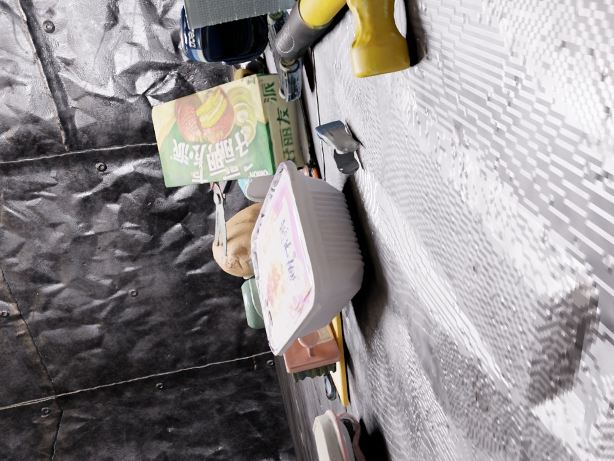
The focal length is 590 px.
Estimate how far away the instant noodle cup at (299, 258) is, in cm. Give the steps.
Edges: (286, 161), (319, 329)
Physical span ≈ 16.2 cm
Span in the image = √((319 − 286)² + (329 − 161)²) = 171 px
Distance from the camera = focal length × physical span / span in the image = 590 × 16.2 / 171 = 55.9 cm
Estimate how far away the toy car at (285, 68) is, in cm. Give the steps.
Edges: (277, 12), (295, 100)
Physical span ≈ 9.2 cm
Span in the image = √((295 − 277)² + (100 − 12)²) = 90 px
Distance from the camera = focal length × physical span / span in the image = 590 × 9.2 / 90 = 60.3 cm
